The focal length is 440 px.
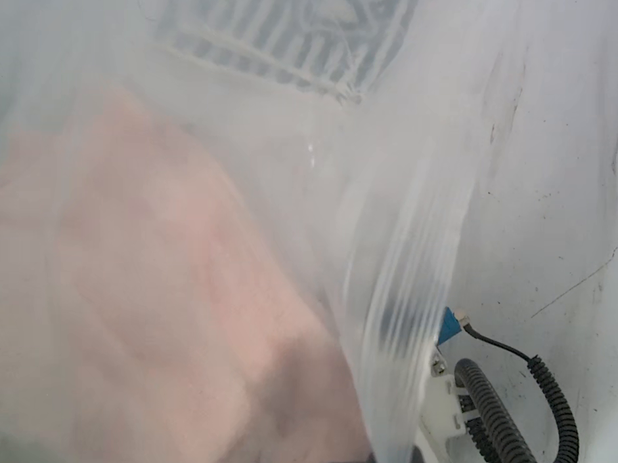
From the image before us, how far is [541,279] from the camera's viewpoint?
306 mm

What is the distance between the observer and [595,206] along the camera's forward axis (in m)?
0.319

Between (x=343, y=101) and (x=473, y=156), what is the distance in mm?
109

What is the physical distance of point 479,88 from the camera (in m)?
0.342

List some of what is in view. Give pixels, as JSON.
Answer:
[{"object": "folded pink towel", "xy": [135, 299]}]

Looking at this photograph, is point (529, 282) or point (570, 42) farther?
point (570, 42)

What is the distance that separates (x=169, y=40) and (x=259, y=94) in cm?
8.0

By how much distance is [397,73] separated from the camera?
0.345 metres

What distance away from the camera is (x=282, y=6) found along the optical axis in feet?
1.175

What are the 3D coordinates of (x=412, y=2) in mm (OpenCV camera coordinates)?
(90, -181, 358)

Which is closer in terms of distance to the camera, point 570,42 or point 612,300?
point 612,300

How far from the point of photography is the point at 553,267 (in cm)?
30.8

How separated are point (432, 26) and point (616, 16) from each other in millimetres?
181

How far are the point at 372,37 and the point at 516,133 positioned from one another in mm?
138

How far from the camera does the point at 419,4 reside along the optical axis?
14.08 inches

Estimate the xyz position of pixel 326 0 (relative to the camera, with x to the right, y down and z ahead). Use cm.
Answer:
(1.7, -17.9, 35.8)

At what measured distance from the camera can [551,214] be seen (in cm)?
31.8
